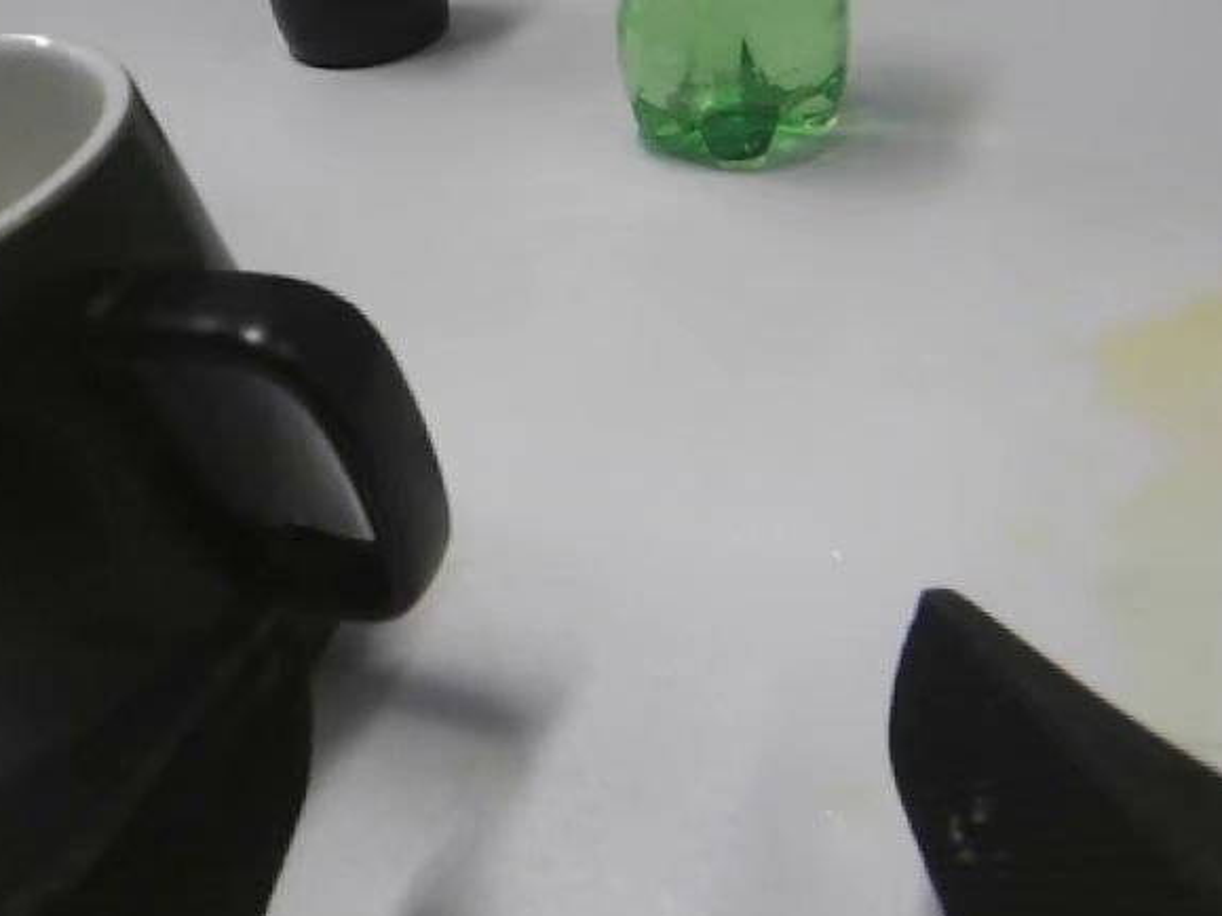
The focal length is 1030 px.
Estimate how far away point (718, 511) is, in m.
0.187
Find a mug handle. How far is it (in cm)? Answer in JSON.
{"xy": [283, 328], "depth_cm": 11.2}
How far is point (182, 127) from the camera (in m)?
0.331
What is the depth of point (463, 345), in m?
0.232
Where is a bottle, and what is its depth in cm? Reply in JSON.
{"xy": [733, 83], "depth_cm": 26.0}
